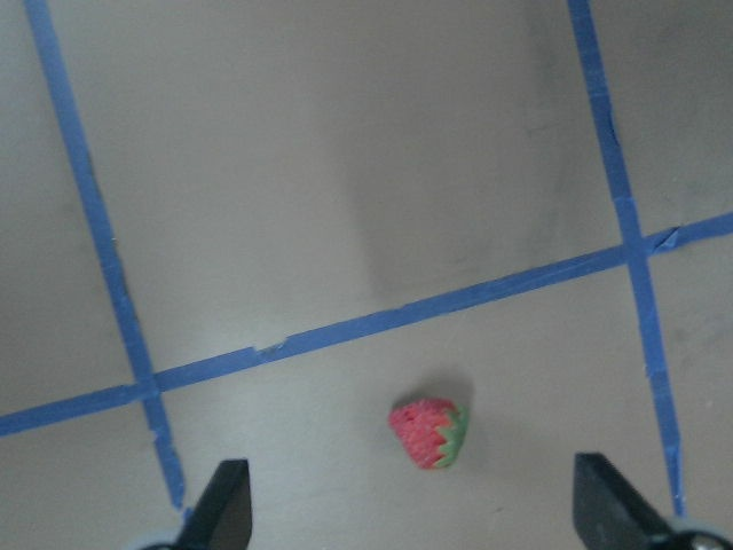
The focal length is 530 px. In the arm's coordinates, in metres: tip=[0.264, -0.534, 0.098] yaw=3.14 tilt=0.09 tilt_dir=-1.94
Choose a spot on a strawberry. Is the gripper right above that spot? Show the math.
Strawberry: pixel (428, 426)
Spot straight below the gripper: (389, 390)
Error right in the picture ≈ 0.015 m
Error up in the picture ≈ -0.010 m
Picture right, in the arm's axes = (cos(yaw), sin(yaw)) = (cos(3.14), sin(3.14)) = (-1.000, 0.002)
Picture up, in the arm's axes = (-sin(yaw), cos(yaw)) = (-0.002, -1.000)
Move = error right × picture right + error up × picture up = 0.015 × (-1.000, 0.002) + (-0.010) × (-0.002, -1.000) = (-0.015, 0.010) m
New position = tip + move = (0.264, -0.534) + (-0.015, 0.010) = (0.249, -0.524) m
Length of the move = √((-0.015)² + 0.010²) = 0.018 m
Lined up (within 0.02 m)? 0.018 < 0.02, so yes
